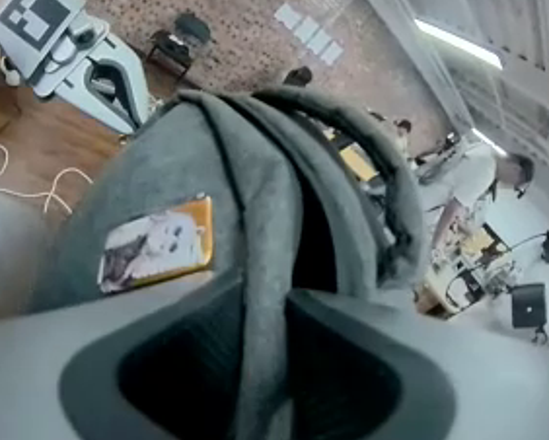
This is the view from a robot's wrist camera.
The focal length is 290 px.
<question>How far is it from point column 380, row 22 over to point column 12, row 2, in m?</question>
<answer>4.50</answer>
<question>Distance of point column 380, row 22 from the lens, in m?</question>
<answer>3.41</answer>
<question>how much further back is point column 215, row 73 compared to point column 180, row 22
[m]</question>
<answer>0.65</answer>
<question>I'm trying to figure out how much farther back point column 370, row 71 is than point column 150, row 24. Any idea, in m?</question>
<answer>1.33</answer>
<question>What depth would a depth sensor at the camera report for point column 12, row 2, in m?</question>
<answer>0.15</answer>
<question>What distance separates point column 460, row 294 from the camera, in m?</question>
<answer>2.00</answer>
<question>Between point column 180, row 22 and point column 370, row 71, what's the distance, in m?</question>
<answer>2.91</answer>
